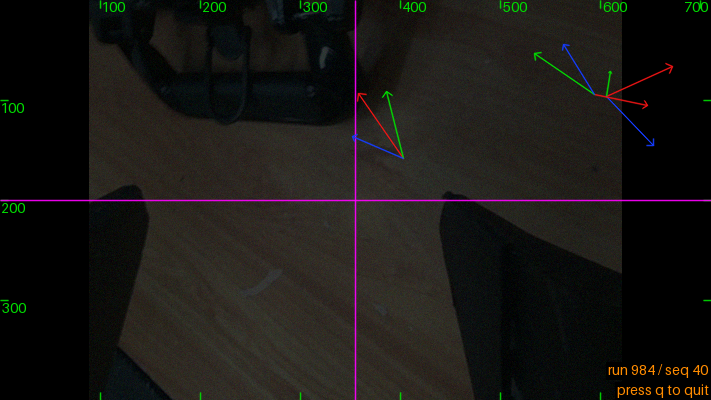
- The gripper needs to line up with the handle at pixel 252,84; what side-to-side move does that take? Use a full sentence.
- The left-right offset of the handle at pixel 252,84 with respect to the end effector is 0.023 m left.
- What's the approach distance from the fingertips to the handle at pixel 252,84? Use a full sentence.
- For the fingertips to be even with the handle at pixel 252,84, the arm must advance 0.096 m.
